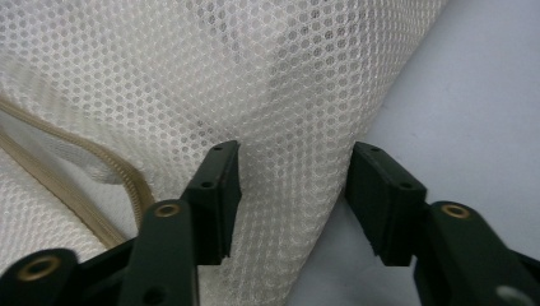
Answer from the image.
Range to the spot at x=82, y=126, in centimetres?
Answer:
13 centimetres
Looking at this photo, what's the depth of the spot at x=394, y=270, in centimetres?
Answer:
10 centimetres
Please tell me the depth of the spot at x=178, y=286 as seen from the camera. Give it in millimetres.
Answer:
47 millimetres
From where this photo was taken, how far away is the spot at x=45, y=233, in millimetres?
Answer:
106 millimetres
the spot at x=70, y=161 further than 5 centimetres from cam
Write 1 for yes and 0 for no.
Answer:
1
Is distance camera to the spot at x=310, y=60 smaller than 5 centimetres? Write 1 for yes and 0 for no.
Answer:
0
